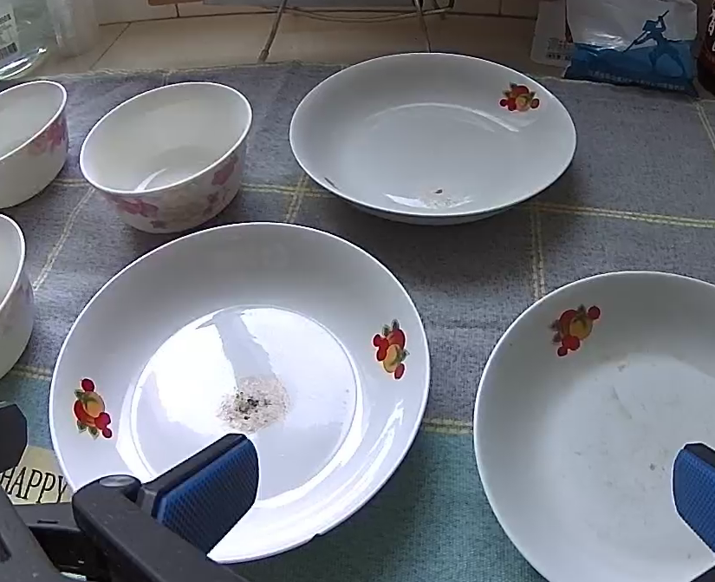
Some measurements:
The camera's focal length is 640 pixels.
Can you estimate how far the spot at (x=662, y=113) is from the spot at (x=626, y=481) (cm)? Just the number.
32.3
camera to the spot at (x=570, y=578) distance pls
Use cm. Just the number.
21.9
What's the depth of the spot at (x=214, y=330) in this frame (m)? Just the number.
0.334
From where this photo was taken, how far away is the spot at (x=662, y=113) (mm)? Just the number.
456
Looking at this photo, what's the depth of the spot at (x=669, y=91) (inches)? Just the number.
18.6
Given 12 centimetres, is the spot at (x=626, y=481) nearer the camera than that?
no
